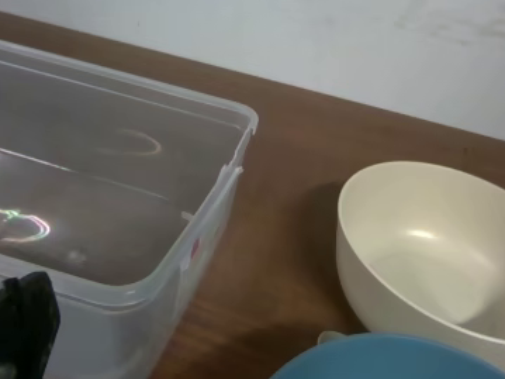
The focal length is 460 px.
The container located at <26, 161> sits 14.5 inches from the gripper's fingertips.
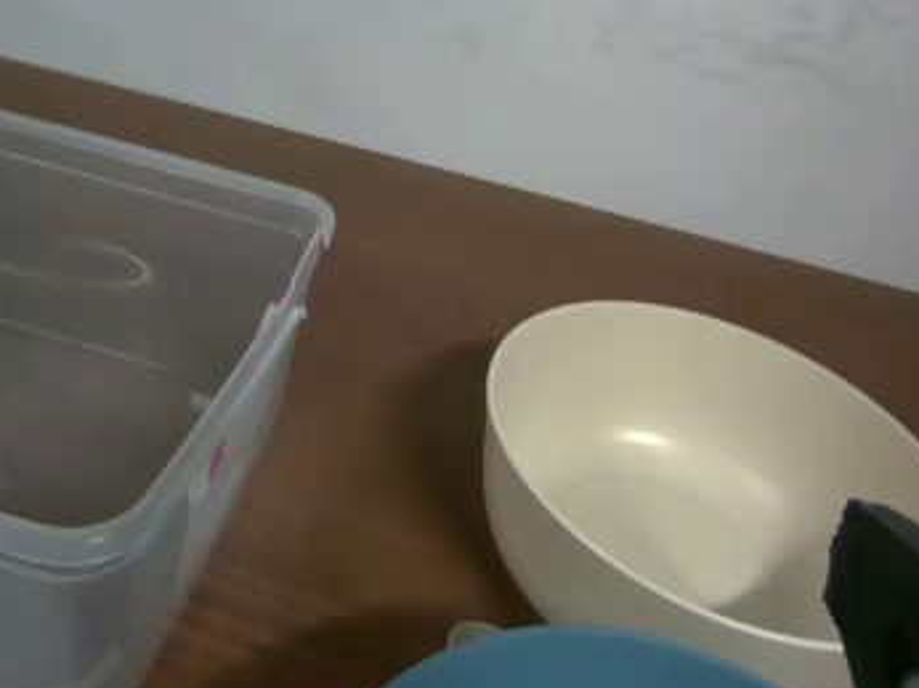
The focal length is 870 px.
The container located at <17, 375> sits 12.2 inches from the gripper's fingertips.
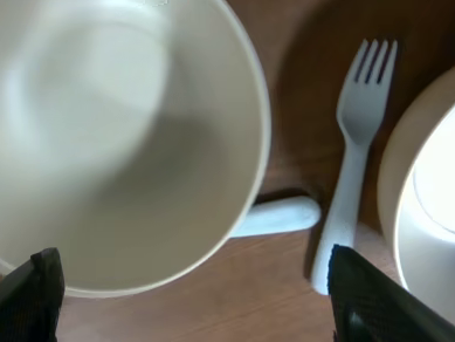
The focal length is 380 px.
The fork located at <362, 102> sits 6.7 inches from the gripper's fingertips.
